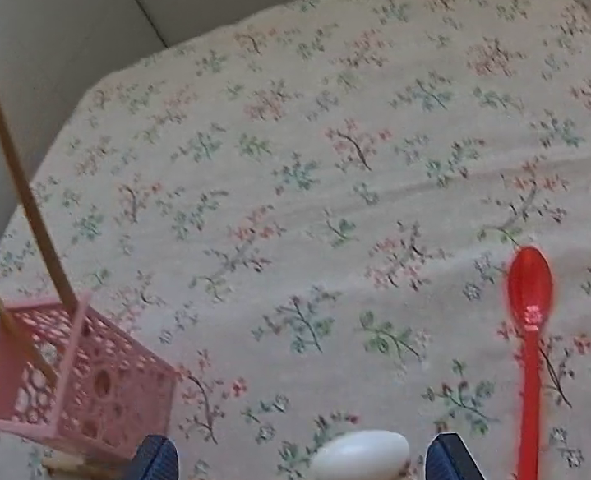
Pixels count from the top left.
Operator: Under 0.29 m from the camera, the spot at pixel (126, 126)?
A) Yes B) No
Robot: B
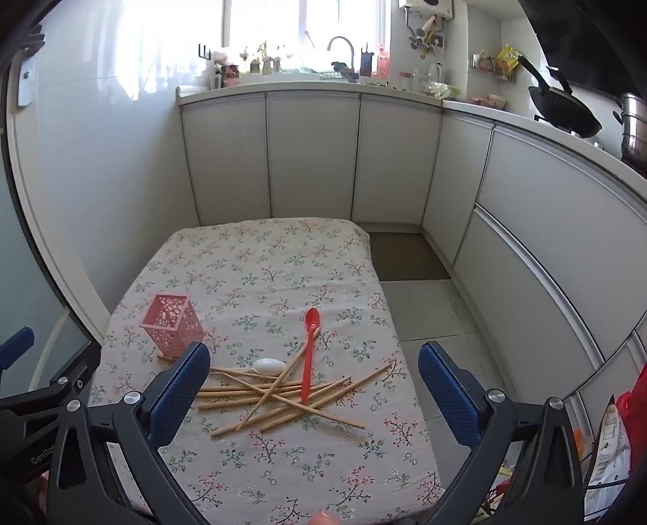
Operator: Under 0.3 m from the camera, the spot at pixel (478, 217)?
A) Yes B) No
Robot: B
